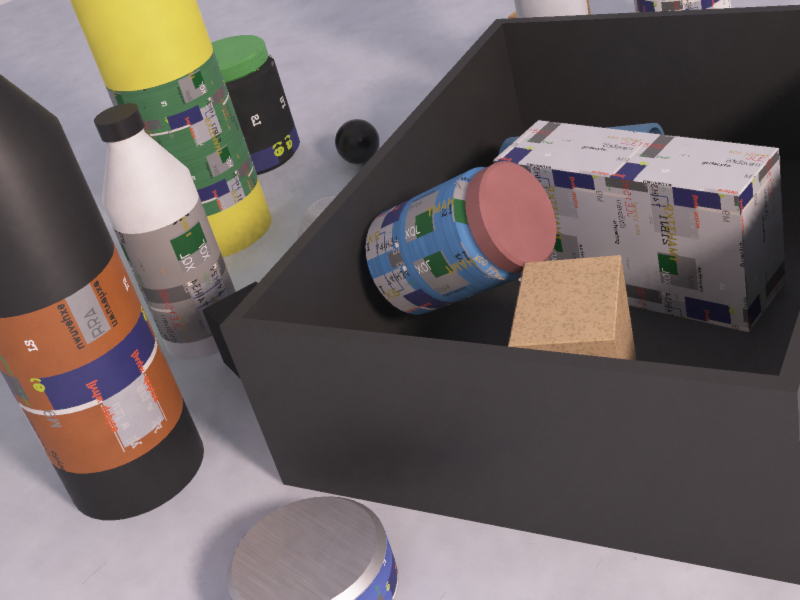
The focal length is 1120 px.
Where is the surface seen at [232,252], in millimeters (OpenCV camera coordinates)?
(-138, -39, 916)

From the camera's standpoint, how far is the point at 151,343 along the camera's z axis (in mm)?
657

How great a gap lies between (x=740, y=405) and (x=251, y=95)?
620mm

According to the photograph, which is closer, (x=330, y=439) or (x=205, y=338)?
(x=330, y=439)

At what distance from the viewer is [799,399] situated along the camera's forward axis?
0.464m

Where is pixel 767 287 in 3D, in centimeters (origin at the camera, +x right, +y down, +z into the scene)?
(22.6, -0.8, 68.7)

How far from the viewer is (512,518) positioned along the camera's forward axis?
0.592 meters

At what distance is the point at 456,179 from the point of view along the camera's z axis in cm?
65.7

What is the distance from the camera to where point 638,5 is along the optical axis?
3.183 feet

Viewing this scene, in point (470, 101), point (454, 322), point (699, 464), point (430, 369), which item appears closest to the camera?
point (699, 464)

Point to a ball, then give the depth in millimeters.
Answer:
(357, 141), 970 millimeters

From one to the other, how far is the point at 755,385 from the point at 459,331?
303mm

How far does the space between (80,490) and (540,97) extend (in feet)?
1.531

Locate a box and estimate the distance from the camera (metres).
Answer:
(666, 215), 0.665 metres

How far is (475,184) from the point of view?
63.8cm

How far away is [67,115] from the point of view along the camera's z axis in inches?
50.17

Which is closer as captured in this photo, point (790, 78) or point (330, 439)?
point (330, 439)

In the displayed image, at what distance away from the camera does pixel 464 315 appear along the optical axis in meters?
0.763

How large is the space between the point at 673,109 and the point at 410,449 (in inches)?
15.46
